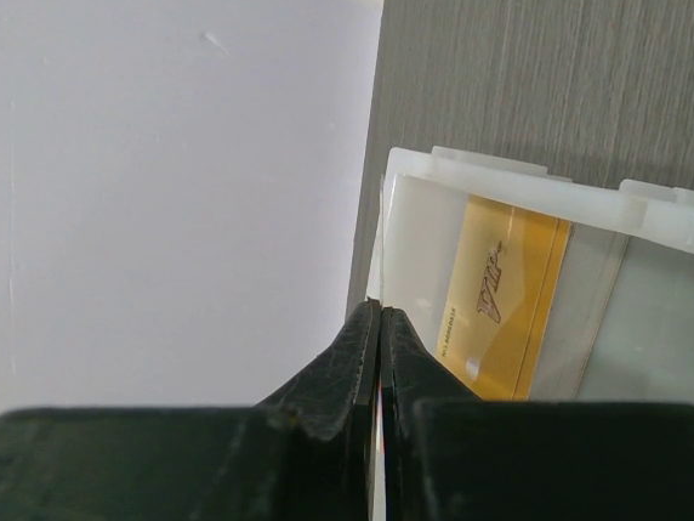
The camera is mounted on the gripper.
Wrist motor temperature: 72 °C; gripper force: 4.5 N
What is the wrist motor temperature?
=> The wrist motor temperature is 72 °C.
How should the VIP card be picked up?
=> Grip it gently by its edges so it doesn't bend or get scratched.
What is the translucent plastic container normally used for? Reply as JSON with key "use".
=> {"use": "holding or storing small items"}
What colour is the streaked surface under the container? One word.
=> Grey
The orange-tan credit card at <502, 296> is how far from the camera?
=> 8.2 in.
